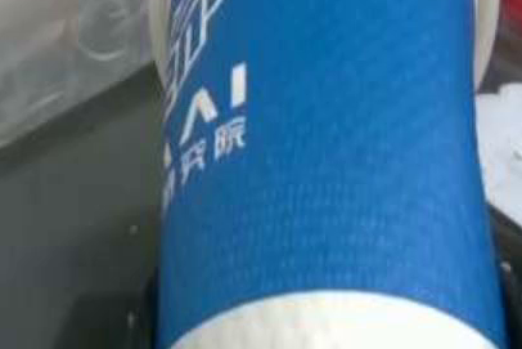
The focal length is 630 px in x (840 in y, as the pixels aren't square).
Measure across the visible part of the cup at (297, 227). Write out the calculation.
Real size ≈ 5.5 cm
Opposite edges: (163, 227), (487, 227)
Size in pixels = 487 - 163 = 324 px
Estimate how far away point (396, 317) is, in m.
0.086
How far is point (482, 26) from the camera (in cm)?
14.6
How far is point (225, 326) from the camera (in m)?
0.090
